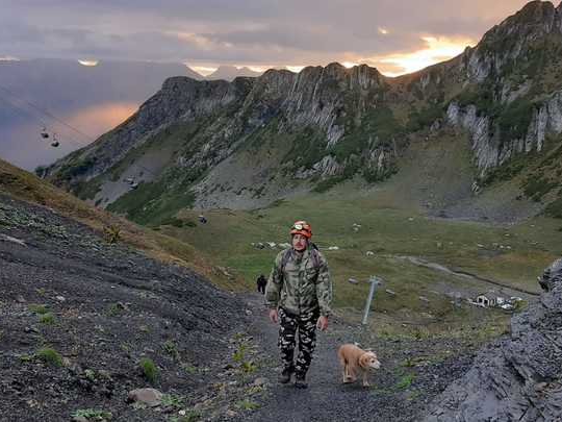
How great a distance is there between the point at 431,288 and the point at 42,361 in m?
58.9

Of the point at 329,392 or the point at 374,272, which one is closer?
the point at 329,392

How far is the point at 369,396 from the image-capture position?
39.5 ft

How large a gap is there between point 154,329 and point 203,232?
58.3 meters

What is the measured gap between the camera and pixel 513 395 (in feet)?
27.6

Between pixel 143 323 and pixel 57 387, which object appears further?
pixel 143 323

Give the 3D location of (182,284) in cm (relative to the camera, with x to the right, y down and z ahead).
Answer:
(-577, 434, 3120)

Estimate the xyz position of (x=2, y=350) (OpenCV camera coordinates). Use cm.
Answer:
(-692, 347, 1326)

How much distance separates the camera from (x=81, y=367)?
14.0 metres

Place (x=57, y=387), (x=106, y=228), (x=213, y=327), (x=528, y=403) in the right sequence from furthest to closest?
(x=106, y=228) > (x=213, y=327) > (x=57, y=387) > (x=528, y=403)

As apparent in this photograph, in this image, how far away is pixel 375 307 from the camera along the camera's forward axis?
5394 centimetres

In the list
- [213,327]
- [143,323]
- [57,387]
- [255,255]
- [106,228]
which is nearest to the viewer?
[57,387]

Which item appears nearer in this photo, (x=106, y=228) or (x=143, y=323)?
(x=143, y=323)

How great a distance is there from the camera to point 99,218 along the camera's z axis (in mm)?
45530

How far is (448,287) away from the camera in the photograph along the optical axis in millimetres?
68975

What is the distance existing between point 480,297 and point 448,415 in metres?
59.1

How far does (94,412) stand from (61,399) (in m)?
0.82

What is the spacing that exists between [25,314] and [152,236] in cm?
3564

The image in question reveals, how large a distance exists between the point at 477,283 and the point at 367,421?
6841cm

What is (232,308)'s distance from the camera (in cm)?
3228

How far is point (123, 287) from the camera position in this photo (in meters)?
25.7

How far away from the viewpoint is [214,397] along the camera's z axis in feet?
44.2

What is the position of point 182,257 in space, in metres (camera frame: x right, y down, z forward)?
(-8.76, 4.18, 47.37)
